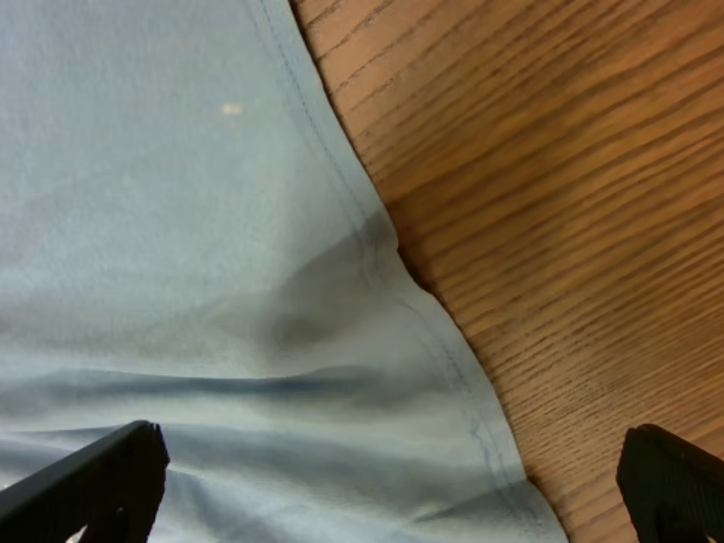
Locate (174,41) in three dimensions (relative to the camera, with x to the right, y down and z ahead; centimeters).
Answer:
(-6.8, -8.4, 18.1)

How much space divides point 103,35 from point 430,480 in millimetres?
229

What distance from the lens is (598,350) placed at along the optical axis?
0.202 metres

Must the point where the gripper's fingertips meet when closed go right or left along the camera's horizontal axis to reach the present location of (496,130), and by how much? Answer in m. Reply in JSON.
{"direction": "right", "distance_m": 0.045}

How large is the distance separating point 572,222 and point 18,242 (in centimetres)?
22.7

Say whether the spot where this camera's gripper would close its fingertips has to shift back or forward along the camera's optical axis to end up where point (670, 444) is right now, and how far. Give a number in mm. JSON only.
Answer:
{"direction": "back", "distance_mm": 17}

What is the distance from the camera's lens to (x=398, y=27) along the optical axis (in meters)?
0.173

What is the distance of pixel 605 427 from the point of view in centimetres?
21.3

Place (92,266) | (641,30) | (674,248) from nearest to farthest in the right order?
(641,30) → (674,248) → (92,266)

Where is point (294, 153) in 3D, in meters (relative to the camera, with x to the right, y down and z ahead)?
(-0.025, -0.045, 0.189)

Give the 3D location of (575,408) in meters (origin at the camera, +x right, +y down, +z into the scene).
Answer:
(0.095, 0.061, 0.211)

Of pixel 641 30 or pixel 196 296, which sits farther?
pixel 196 296

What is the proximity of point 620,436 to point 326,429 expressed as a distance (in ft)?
0.438

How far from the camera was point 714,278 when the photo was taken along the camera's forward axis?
0.619 feet

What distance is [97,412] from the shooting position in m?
0.234

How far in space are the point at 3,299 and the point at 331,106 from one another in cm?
16.6

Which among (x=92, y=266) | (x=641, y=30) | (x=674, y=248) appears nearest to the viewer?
(x=641, y=30)

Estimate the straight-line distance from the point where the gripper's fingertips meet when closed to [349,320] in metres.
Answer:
0.115

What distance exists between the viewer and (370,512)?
0.237 metres

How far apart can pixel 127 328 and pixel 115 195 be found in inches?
2.28

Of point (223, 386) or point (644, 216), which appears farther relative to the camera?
point (223, 386)

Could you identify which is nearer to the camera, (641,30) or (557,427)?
(641,30)

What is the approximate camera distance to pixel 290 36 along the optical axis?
0.177 meters

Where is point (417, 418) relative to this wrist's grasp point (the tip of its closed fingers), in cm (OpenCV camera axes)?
(1.9, 3.2, 12.5)

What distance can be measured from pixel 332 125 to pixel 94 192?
0.328ft

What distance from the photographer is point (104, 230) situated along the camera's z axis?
0.206 metres

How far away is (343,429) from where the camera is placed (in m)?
0.225
